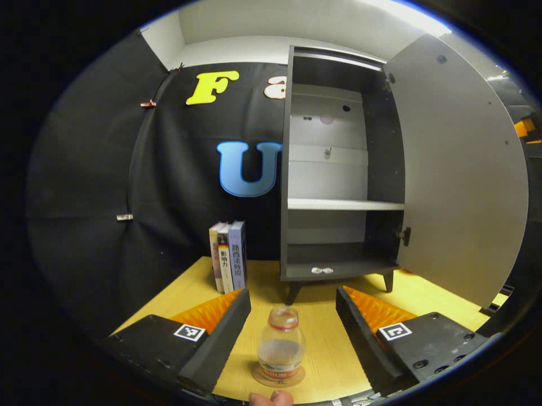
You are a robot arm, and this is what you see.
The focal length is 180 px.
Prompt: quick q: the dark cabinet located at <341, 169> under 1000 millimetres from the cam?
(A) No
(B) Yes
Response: B

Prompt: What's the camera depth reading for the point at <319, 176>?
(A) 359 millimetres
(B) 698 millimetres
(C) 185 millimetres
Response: B

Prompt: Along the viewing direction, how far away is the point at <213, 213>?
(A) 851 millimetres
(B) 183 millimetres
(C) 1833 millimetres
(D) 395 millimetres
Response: A

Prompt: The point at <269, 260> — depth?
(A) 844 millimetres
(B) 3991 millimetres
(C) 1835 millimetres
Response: A

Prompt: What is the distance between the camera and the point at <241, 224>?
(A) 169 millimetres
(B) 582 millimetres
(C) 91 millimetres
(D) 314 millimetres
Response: B

